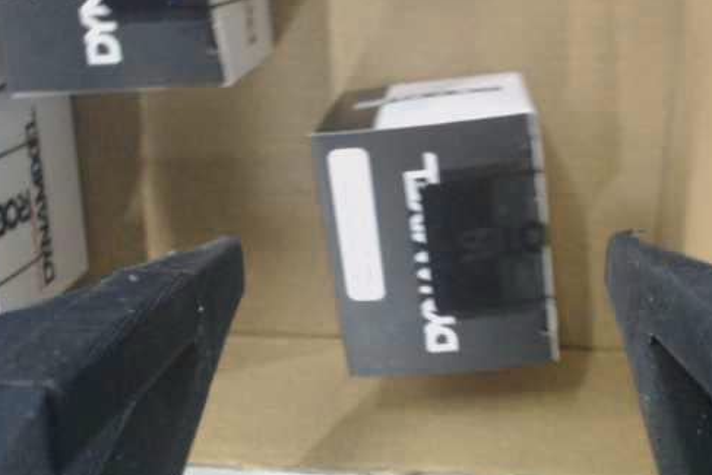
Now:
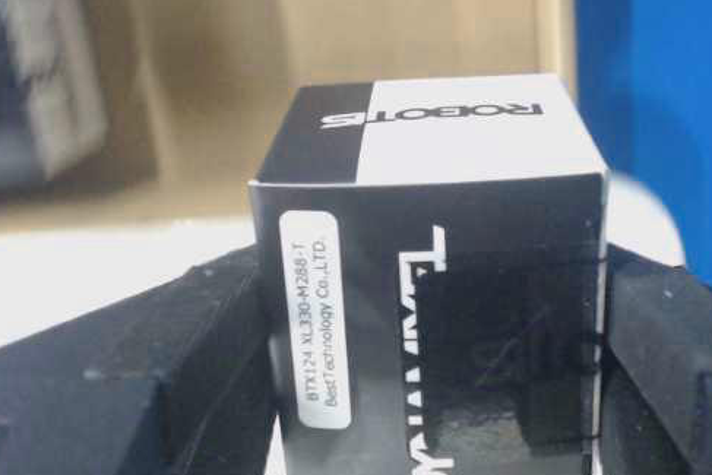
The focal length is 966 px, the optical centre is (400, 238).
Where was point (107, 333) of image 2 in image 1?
on the gripper
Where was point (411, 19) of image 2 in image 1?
hidden
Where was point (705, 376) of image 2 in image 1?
on the gripper
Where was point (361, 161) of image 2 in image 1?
moved
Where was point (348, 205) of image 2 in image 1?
moved
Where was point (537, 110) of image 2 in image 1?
moved
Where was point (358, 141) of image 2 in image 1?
moved
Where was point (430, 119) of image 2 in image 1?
moved
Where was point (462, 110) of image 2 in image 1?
moved
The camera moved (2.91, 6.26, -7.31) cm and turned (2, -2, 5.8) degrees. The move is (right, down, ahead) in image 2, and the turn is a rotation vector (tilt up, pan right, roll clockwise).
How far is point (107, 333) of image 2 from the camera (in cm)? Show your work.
Match in image 1: it moves with the camera, so can't triangulate
Depth by eye ≈ 10.6 cm
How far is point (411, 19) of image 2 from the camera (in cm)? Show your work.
Match in image 1: hidden, so can't triangulate
Depth by eye ≈ 33.0 cm
